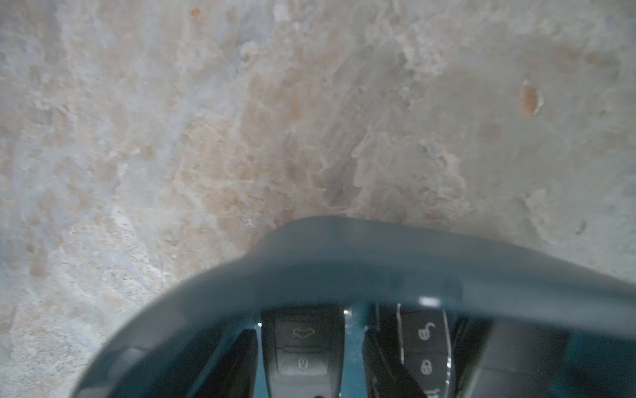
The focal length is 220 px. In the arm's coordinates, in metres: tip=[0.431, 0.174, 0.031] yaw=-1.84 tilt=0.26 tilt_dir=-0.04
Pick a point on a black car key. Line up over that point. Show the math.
Black car key: pixel (302, 347)
Where the gripper would land: (311, 335)
Error right in the picture: about -0.002 m
Error up in the picture: about 0.009 m (measured in the arm's xy plane; from this camera angle, the point appears below the landing spot)
Picture right, in the arm's axes = (cos(yaw), sin(yaw)) = (cos(-1.84), sin(-1.84)) = (-0.266, -0.964)
Picture up, in the arm's axes = (-sin(yaw), cos(yaw)) = (0.964, -0.266)
Move = error right * picture right + error up * picture up = -0.002 * (-0.266, -0.964) + 0.009 * (0.964, -0.266) = (0.009, 0.000) m
Goal = tip + move = (0.431, 0.174) + (0.009, 0.000) = (0.440, 0.174) m
Length of the move = sqrt(0.009^2 + 0.000^2) = 0.009 m
Lined up already (within 0.02 m)? 0.009 < 0.02, so yes
